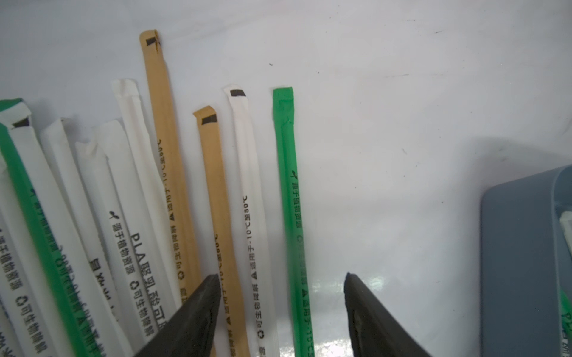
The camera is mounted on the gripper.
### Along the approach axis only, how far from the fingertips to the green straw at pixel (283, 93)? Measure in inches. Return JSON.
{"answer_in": 3.3}

